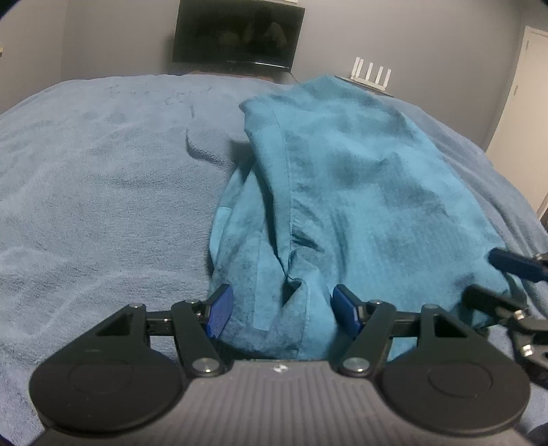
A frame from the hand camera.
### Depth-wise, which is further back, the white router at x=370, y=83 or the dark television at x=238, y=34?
The white router is further.

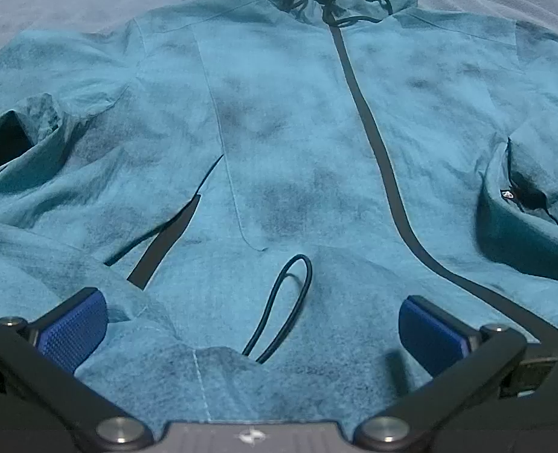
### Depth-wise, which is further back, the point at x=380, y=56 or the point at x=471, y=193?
The point at x=380, y=56 is further.

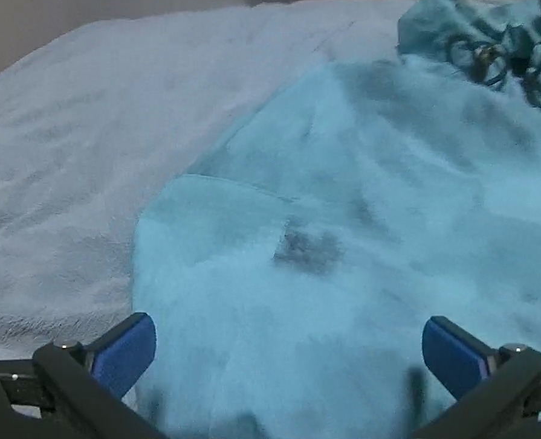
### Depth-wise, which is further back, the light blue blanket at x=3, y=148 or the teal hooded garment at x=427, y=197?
The light blue blanket is further.

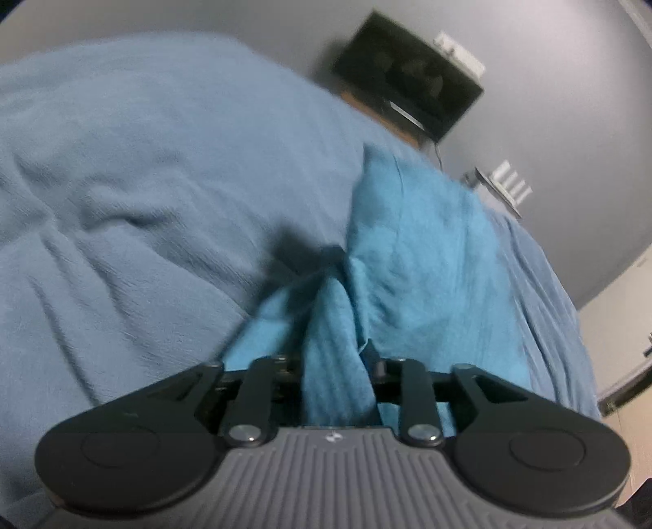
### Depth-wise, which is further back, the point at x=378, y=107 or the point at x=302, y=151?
The point at x=378, y=107 is further.

